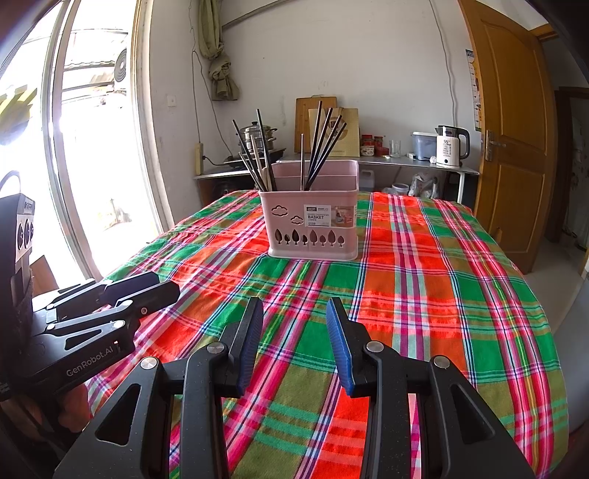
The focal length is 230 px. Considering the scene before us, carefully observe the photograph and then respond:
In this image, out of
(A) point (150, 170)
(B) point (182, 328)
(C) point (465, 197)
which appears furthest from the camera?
(A) point (150, 170)

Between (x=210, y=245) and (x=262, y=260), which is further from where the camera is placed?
(x=210, y=245)

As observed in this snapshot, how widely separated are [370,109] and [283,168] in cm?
137.5

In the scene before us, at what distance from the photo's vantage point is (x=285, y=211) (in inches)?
13.01

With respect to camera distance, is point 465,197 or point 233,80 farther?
point 233,80

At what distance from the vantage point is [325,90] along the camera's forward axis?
1.356 meters

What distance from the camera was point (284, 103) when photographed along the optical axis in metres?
1.486

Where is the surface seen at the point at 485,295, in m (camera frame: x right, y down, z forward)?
(0.260, 0.065, 0.219)

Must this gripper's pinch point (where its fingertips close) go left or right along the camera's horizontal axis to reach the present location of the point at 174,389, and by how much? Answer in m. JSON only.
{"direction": "left", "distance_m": 0.043}

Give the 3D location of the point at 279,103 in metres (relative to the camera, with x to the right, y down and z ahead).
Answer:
(-0.103, -1.113, 1.498)

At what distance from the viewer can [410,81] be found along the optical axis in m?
1.108

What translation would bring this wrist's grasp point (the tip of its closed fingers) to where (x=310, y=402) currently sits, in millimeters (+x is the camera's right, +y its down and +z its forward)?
(13, 94, 29)

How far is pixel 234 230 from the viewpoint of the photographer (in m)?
0.474

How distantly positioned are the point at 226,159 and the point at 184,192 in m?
0.371

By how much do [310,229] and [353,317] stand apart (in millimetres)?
148

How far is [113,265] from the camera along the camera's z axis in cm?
173.4

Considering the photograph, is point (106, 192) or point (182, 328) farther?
point (106, 192)

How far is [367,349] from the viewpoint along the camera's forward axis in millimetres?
74

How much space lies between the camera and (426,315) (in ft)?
0.721

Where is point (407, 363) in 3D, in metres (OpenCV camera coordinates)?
(0.042, 0.043, 0.068)

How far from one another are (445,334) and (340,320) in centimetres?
18.4

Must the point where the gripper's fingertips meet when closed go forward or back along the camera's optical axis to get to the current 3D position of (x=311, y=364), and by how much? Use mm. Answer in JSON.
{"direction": "forward", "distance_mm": 63}

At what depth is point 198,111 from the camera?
52.57 inches

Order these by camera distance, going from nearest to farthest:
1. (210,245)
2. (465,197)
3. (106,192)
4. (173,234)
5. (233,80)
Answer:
(210,245) → (173,234) → (465,197) → (233,80) → (106,192)

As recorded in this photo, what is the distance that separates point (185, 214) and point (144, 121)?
2.403 ft

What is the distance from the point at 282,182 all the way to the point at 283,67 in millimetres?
1611

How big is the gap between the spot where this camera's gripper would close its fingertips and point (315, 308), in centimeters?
13.5
